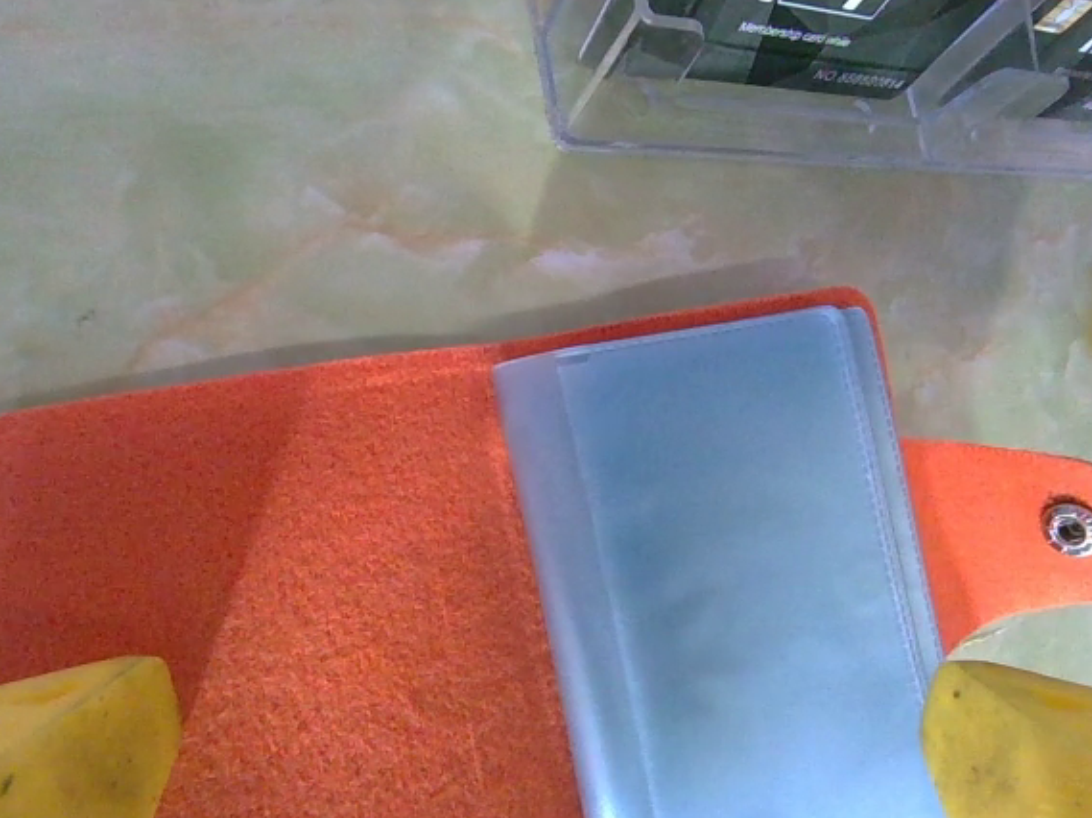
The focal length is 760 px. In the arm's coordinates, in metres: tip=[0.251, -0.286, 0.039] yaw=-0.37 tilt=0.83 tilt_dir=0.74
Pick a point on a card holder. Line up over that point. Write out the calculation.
Card holder: pixel (311, 592)
Going straight down, the gripper lands at: (482, 638)
Gap right in the image ≈ -0.026 m
Gap up in the image ≈ 0.007 m
Image right, in the arm's axes = (cos(yaw), sin(yaw)) = (cos(-0.37), sin(-0.37)) = (0.932, -0.362)
Image up, in the arm's axes = (-sin(yaw), cos(yaw)) = (0.362, 0.932)
Move = gap right * image right + gap up * image up = -0.026 * (0.932, -0.362) + 0.007 * (0.362, 0.932) = (-0.022, 0.016) m
New position = tip + move = (0.251, -0.286) + (-0.022, 0.016) = (0.229, -0.270) m
Distance to move = sqrt((-0.022)^2 + 0.016^2) = 0.027 m
Already lined up (within 0.02 m)? 0.027 >= 0.02, so no
